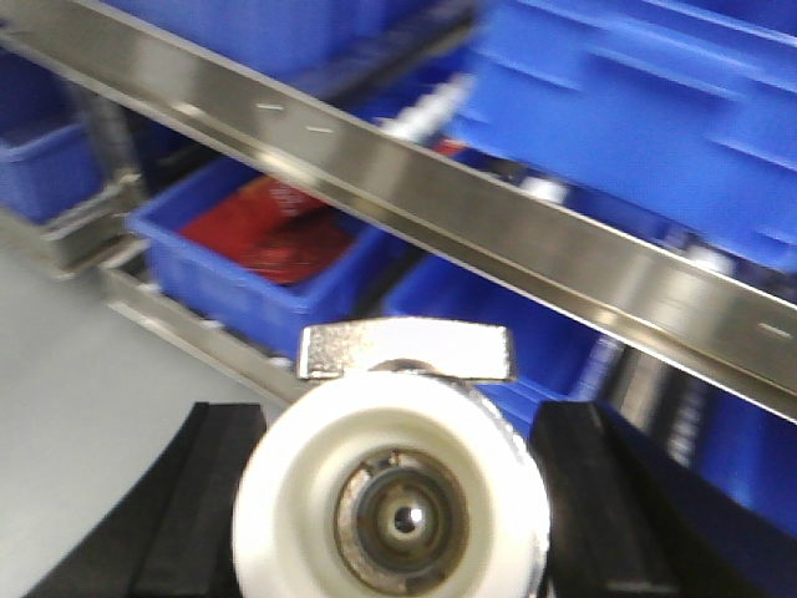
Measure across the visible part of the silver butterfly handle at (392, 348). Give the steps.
True size ≈ 4.9 cm
Endpoints: (299, 347), (513, 351)
Apparent size = √((513 − 299)² + (351 − 347)²) = 214 px
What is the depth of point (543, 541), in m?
0.096
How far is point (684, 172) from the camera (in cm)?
47.5
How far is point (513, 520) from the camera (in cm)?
9.5
